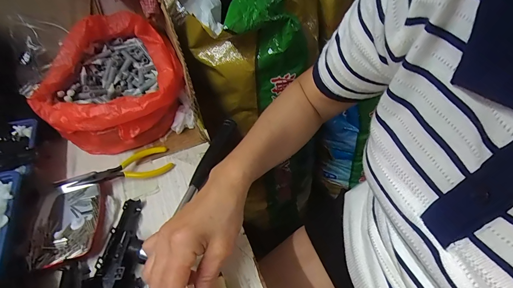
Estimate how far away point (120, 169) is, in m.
0.37
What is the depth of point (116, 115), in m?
0.40
